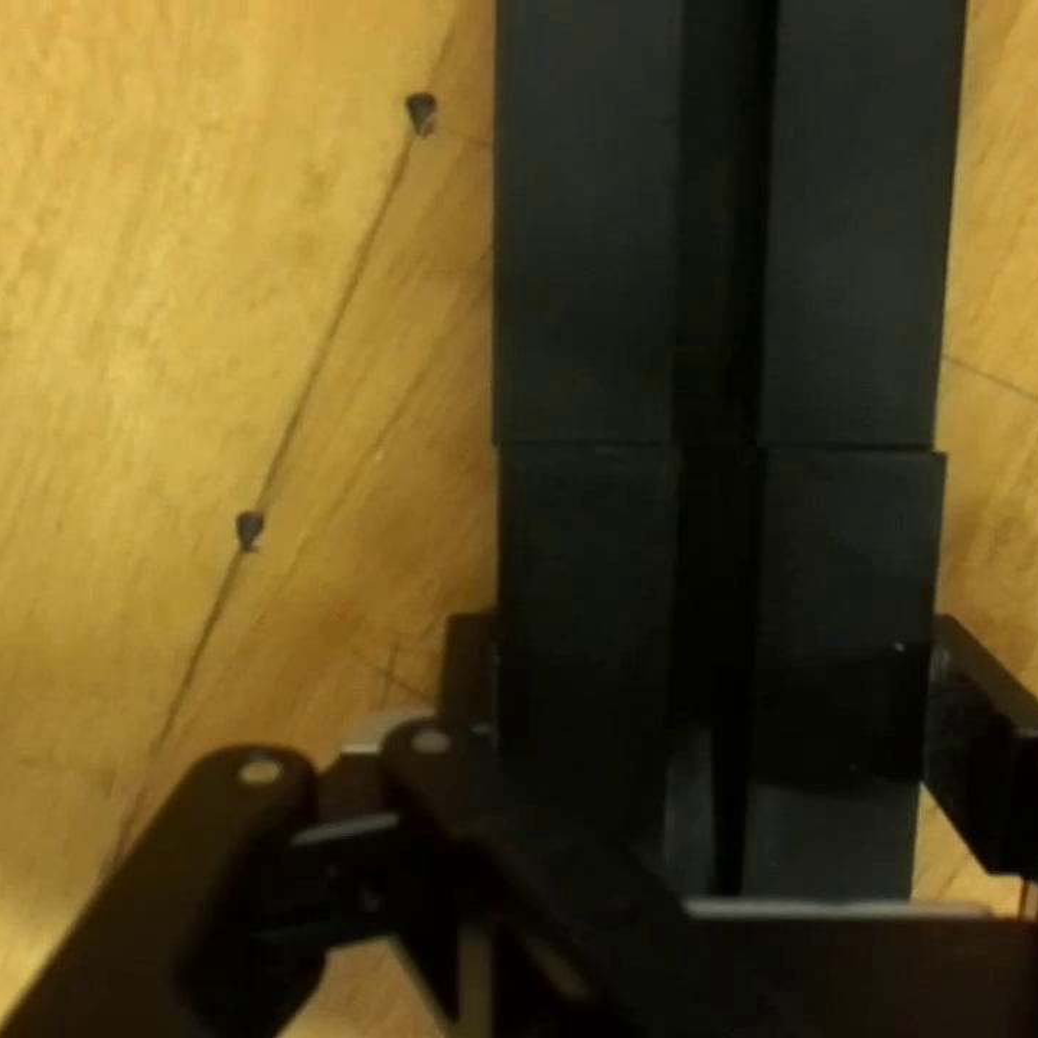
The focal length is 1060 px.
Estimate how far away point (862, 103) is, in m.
0.138
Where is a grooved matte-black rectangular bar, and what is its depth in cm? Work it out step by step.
Position in the image: (871, 52)
Edge pixels: (769, 217), (948, 226)
Size in pixels = sqrt((948 - 769)^2 + (226 - 217)^2) = 179 px
True size: about 2.4 cm
Depth = focal length * true size / size in pixels = 1060 * 2.4 / 179 = 14.2 cm
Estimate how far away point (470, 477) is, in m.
0.165
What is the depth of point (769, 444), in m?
0.144
